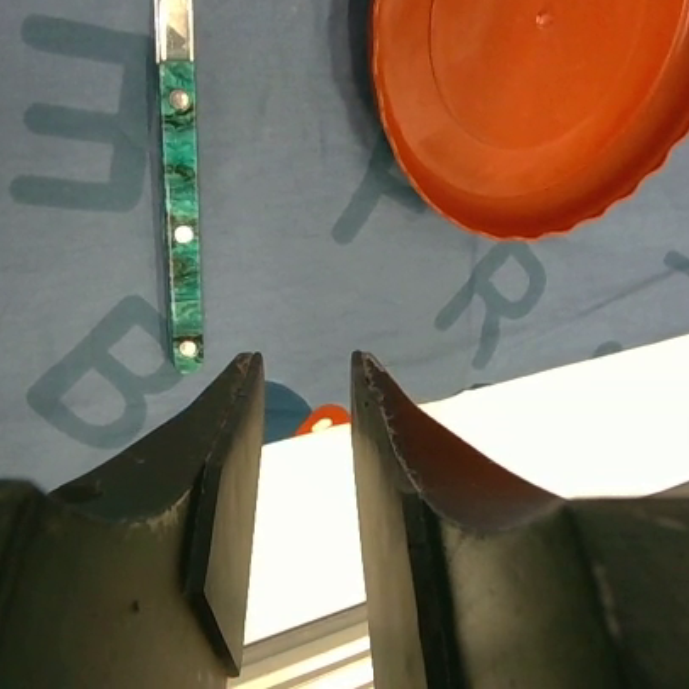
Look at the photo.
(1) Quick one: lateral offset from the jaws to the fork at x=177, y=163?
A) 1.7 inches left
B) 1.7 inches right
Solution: A
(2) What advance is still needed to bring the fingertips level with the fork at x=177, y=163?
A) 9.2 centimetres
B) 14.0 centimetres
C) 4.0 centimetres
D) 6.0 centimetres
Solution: A
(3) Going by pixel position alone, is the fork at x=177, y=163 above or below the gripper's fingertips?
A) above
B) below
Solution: A
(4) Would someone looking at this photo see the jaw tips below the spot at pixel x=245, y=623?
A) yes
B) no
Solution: B
